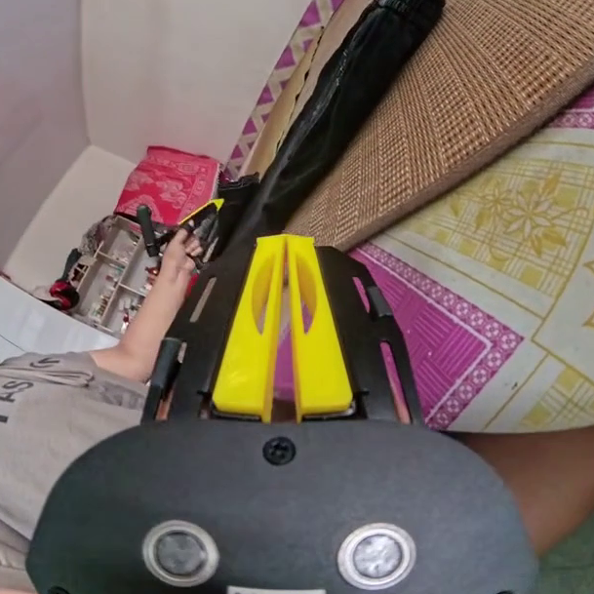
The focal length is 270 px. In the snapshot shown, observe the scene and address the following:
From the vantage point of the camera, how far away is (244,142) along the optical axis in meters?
2.29

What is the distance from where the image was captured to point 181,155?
2535 millimetres

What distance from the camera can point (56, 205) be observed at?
2281mm

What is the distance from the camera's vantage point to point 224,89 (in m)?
1.76

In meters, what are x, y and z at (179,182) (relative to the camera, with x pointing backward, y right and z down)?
(-2.510, -1.215, -1.132)

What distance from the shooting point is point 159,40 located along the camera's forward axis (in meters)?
1.34

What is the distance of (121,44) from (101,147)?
1.58m

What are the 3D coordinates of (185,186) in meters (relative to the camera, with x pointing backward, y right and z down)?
(-2.519, -1.147, -1.089)

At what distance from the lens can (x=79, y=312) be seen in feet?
7.51

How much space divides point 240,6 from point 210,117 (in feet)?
3.57

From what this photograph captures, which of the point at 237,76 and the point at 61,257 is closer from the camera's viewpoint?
the point at 237,76

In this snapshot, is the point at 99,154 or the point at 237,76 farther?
the point at 99,154

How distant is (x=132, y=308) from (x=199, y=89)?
2.21 m

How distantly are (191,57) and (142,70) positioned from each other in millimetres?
541

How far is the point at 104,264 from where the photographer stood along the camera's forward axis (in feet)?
8.16

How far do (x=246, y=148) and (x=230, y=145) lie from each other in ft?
0.60

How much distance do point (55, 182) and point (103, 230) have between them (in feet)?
3.20

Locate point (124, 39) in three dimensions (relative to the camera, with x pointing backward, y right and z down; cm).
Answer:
(-129.9, -143.9, -200.3)

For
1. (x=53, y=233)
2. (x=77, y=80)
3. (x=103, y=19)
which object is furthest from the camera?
(x=53, y=233)

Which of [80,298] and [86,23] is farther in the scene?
[80,298]

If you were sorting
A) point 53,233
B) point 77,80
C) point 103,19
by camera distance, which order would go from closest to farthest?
point 103,19, point 77,80, point 53,233

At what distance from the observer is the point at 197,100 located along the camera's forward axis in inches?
74.95

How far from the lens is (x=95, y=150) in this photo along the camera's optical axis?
2520 millimetres
